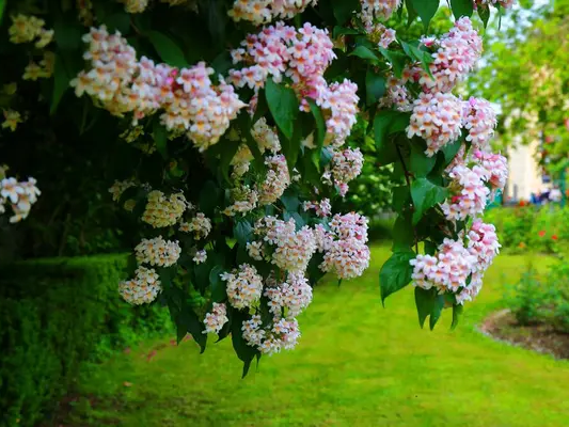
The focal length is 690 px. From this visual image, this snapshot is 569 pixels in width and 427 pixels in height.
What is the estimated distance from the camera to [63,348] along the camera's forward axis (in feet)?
17.3

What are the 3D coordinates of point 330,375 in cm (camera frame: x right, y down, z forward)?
(45, 158, 674)

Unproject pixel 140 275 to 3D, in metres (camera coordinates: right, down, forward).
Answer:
(-0.51, 0.22, 2.45)

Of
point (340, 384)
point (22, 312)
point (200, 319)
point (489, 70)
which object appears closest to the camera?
point (200, 319)

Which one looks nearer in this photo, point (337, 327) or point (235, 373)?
point (235, 373)

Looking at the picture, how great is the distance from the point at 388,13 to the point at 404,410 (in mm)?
4299

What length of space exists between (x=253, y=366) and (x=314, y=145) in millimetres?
5403

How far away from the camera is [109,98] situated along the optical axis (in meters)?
1.40

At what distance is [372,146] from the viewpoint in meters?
7.37

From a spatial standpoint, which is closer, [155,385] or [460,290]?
[460,290]

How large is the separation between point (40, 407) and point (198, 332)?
3000 millimetres

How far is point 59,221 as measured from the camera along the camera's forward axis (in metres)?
7.83

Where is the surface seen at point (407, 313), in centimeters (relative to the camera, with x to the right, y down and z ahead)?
(174, 142, 980)

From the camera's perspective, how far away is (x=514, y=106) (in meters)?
15.8

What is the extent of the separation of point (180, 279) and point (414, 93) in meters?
1.48

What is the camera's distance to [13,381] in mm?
4363

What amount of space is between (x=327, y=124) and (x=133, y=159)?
1016 millimetres

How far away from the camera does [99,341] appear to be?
7.41 meters

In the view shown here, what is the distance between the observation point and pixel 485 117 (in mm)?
1933

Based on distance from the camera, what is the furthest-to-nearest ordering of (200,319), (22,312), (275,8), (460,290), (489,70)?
(489,70)
(22,312)
(200,319)
(460,290)
(275,8)

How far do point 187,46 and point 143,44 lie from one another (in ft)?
0.33

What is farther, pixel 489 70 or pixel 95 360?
pixel 489 70

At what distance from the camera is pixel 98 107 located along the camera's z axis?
5.31 feet
